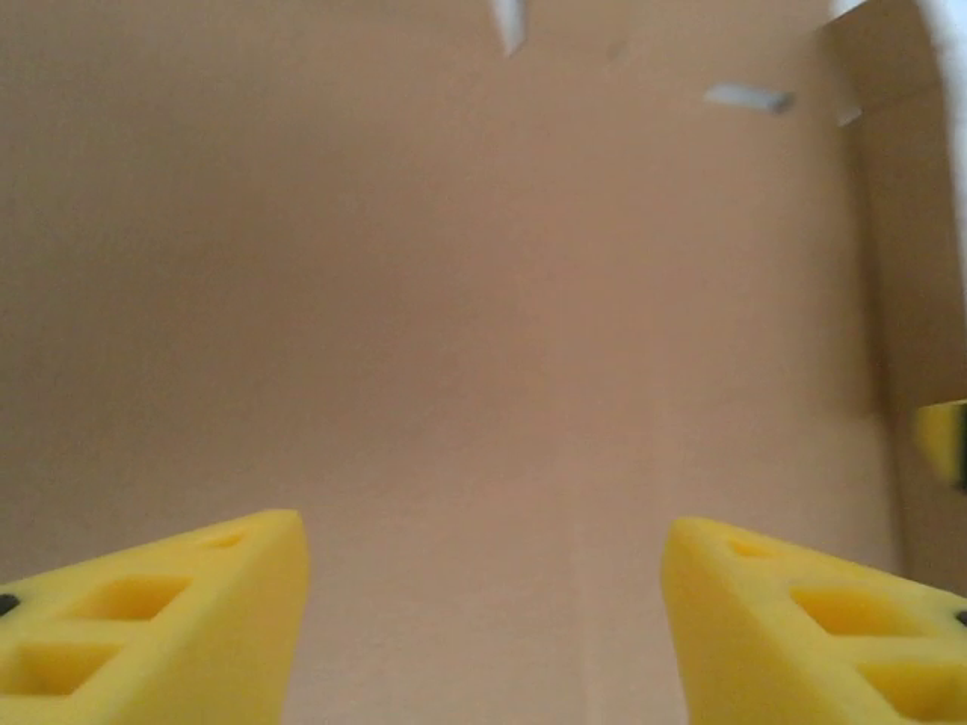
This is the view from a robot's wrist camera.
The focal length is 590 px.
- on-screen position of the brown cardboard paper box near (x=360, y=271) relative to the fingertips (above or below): above
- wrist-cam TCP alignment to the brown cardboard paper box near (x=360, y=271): left by 0.036 metres and up by 0.014 metres
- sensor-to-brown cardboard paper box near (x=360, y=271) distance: 0.163 metres
